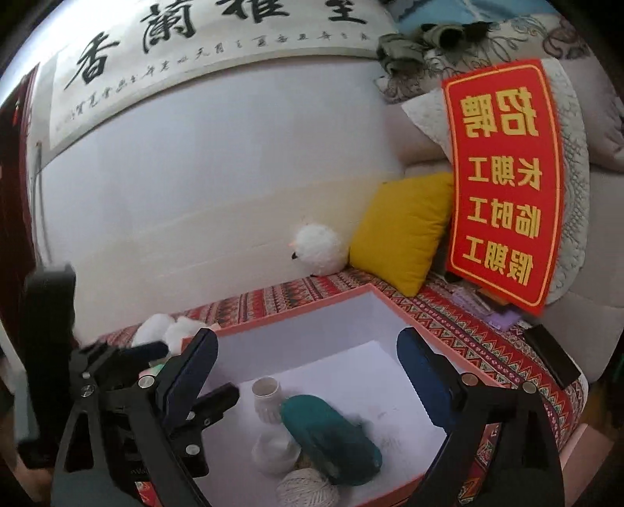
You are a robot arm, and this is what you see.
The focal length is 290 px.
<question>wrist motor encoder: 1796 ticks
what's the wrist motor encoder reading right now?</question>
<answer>the wrist motor encoder reads 1796 ticks.</answer>
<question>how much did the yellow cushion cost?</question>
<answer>can't tell from a photo</answer>
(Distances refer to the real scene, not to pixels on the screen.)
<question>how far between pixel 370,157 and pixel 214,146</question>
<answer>I'd say 57.7 cm.</answer>
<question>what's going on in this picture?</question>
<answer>a black gripper is reaching over a white box with pink edges that holds a few white items and a dark green one, on a patterned cloth with cushions, a red sign and a calligraphy scroll nearby.</answer>
